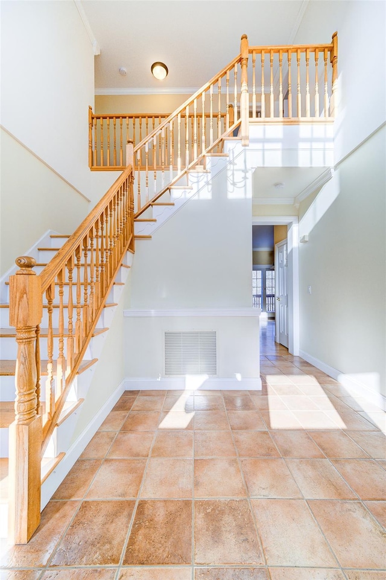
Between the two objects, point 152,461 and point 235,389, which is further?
point 235,389

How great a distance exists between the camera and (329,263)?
322cm

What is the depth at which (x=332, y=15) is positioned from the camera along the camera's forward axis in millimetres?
3002

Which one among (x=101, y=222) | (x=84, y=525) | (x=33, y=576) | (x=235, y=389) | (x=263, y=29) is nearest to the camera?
(x=33, y=576)

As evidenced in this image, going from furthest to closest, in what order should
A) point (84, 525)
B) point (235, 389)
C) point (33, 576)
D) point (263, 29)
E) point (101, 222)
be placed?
point (263, 29) > point (235, 389) > point (101, 222) > point (84, 525) > point (33, 576)

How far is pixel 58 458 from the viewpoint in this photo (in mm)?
1411

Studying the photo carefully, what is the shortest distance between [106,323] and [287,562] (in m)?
1.86

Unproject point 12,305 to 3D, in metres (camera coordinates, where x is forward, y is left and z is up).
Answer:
(1.13, 0.80, -0.07)

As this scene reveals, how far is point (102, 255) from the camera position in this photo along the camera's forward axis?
6.72ft

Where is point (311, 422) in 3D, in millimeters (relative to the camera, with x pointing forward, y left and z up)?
(2104, -976, -1093)

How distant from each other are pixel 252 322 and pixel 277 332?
9.30 ft

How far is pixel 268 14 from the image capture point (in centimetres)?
371

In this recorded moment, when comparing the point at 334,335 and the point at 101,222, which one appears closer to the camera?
the point at 101,222

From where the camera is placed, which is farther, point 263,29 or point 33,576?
point 263,29

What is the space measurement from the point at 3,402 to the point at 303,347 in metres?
3.81

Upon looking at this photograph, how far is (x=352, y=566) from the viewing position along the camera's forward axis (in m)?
1.02

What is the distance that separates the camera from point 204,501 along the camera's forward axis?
1.34 meters

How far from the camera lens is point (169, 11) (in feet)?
11.9

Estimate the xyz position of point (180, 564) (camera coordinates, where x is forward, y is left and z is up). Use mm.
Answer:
(1032, 50, -1107)

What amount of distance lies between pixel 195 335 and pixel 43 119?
288cm

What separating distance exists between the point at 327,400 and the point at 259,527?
65.7 inches

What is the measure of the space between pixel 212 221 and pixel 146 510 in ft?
8.26

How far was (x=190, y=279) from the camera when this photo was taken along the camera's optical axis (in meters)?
2.91
